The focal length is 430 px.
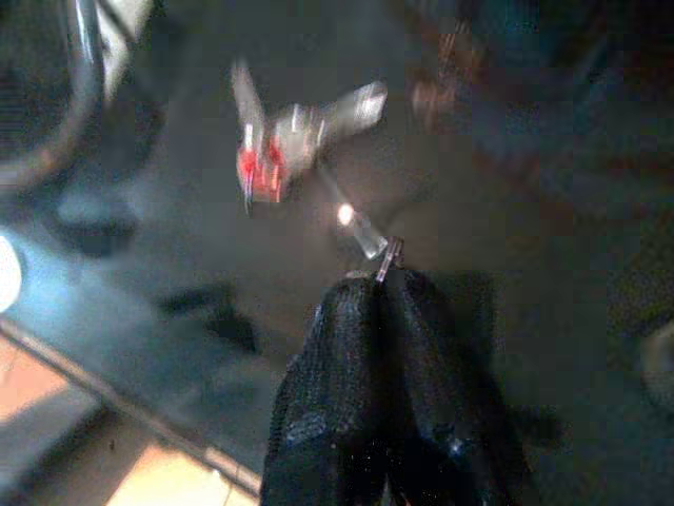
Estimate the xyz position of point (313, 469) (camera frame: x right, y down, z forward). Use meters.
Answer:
(-0.003, 0.029, 0.055)

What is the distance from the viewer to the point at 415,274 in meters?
0.088

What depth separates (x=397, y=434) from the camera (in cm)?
6.2

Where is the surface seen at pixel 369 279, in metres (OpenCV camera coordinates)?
(0.007, 0.007, 0.088)

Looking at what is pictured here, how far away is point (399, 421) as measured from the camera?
64mm

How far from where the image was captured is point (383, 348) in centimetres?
7.4

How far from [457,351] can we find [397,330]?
11 millimetres

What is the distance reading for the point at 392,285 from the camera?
0.276ft

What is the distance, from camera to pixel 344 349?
6.8cm

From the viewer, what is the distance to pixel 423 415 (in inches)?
2.39

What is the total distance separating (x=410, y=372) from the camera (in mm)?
67

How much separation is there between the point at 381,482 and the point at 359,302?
3.0 cm
